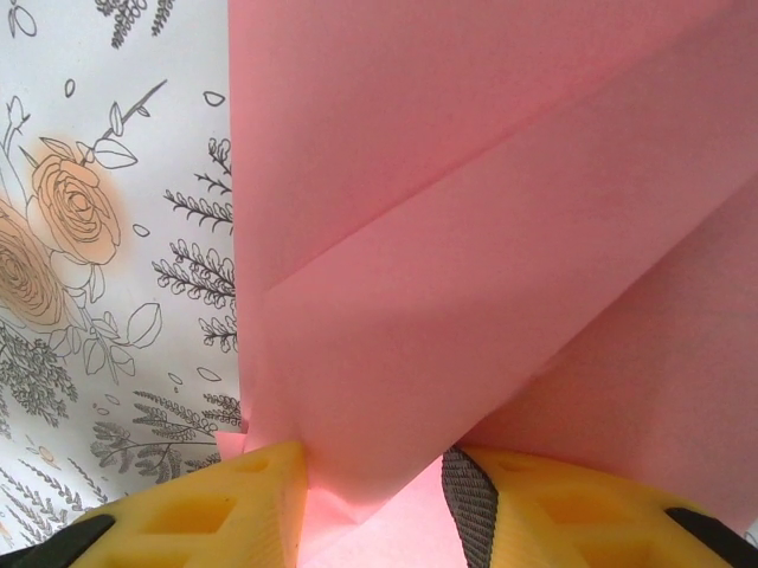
(1) Determine the lateral and vertical displacement of the end effector required to align it with the paper at (464, 174) in the gripper's frame.
Solution: right by 1.0 centimetres and up by 5.8 centimetres
